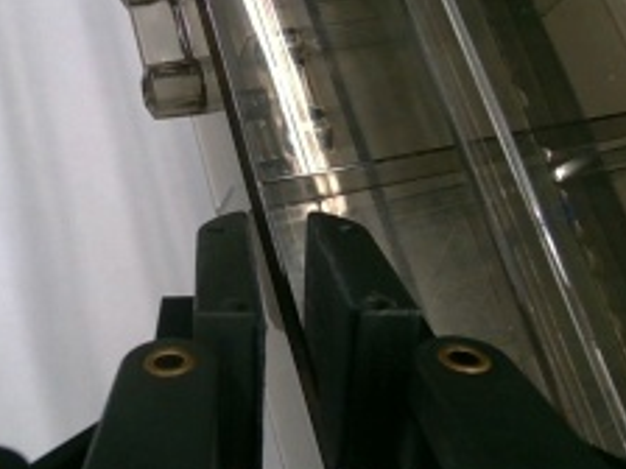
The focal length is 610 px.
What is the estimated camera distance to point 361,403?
8.0cm

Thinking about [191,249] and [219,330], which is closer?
[219,330]

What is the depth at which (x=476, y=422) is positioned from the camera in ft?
0.212

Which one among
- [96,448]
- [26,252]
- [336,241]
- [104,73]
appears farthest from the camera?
[104,73]

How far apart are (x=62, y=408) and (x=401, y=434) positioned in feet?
0.420

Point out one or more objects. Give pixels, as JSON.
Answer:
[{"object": "clear latch", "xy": [157, 37]}, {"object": "box lid", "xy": [250, 146]}]

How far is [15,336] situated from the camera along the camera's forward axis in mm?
173

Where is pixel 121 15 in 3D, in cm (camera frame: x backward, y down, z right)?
(-21.1, -8.0, -7.0)

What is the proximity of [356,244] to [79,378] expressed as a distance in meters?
0.119

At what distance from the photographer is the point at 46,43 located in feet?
0.653

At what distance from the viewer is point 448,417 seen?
66 millimetres

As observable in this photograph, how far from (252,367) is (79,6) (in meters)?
0.179

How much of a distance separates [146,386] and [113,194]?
0.140 meters

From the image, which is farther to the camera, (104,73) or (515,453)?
(104,73)

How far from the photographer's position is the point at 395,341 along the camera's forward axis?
0.079 meters

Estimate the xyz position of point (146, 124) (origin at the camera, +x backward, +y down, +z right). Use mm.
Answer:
(-203, -38, -58)

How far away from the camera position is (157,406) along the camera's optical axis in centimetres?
6.3

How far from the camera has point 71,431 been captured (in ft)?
0.564
